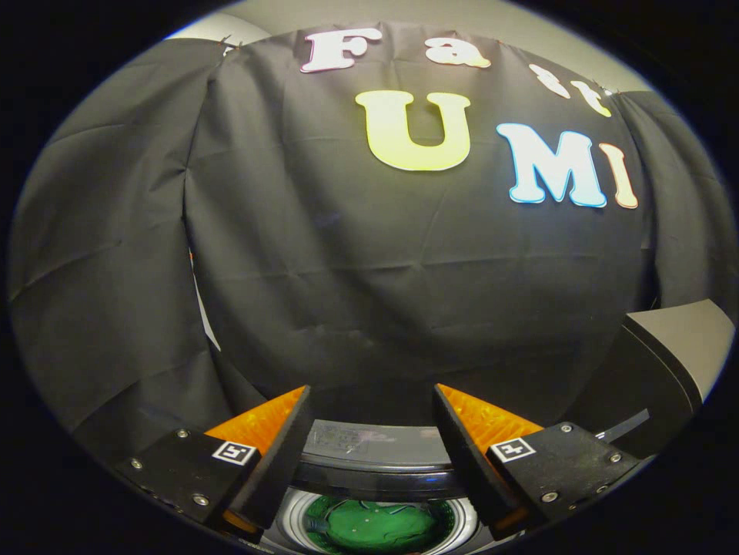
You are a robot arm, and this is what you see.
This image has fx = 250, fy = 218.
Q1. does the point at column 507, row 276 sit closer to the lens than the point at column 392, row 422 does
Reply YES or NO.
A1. YES

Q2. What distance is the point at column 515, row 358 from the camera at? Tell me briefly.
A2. Depth: 68.8 centimetres.

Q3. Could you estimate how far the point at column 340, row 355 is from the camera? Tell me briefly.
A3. Estimated at 68.3 centimetres.

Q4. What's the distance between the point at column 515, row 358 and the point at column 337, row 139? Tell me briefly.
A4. 92.0 centimetres

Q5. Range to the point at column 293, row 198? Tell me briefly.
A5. Roughly 58.9 centimetres from the viewpoint.

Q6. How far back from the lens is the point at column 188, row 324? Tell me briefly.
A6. 50.3 centimetres or so.

